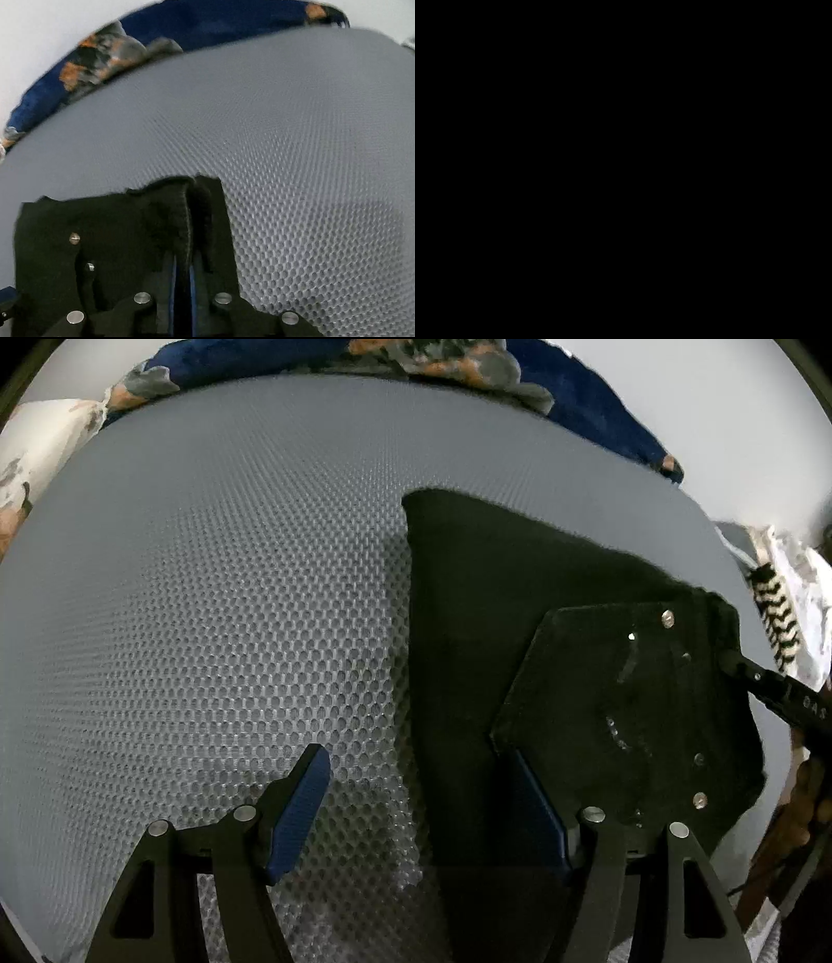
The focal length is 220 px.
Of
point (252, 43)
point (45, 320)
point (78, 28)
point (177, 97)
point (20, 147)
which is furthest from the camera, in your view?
point (20, 147)

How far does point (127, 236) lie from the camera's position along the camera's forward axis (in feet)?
0.50

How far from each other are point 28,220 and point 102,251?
0.420 feet

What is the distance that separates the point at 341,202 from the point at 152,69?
38.3cm

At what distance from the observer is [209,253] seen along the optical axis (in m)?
0.13

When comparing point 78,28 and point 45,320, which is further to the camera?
point 78,28

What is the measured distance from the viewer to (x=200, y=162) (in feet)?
0.68

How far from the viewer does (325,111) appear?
202mm

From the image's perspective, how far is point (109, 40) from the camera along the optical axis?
0.36 meters

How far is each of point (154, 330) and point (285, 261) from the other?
0.343ft

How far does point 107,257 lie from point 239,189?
121mm

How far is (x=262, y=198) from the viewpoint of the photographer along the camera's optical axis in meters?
0.17

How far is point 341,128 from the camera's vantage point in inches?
7.24

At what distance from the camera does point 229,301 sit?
0.239 ft

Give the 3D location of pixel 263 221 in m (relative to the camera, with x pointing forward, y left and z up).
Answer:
(0.156, -0.043, -0.039)

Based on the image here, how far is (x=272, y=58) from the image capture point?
0.29 meters

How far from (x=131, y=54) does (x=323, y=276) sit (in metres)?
0.45

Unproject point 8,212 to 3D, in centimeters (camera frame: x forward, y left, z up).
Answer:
(28.8, 39.3, -7.1)

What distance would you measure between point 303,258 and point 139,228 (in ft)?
0.40

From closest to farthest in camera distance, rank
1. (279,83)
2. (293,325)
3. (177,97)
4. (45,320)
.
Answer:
(293,325)
(45,320)
(279,83)
(177,97)

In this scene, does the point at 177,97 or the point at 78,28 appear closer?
the point at 177,97

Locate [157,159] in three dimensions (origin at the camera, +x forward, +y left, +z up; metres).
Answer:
(0.229, 0.053, 0.011)

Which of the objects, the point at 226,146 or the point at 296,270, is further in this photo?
the point at 226,146
